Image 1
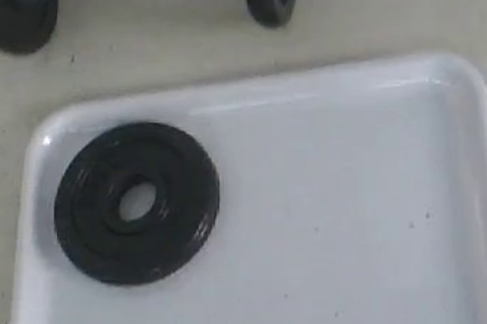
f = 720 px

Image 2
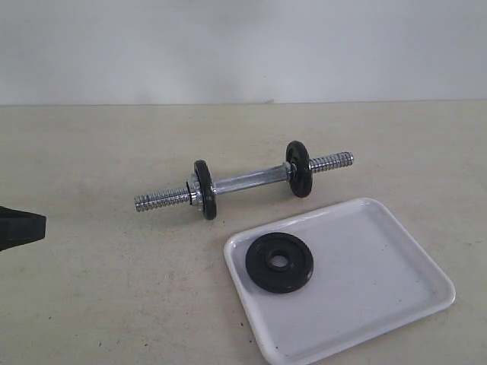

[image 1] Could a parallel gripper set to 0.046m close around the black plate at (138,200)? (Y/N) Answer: N
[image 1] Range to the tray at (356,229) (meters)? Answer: about 0.381m
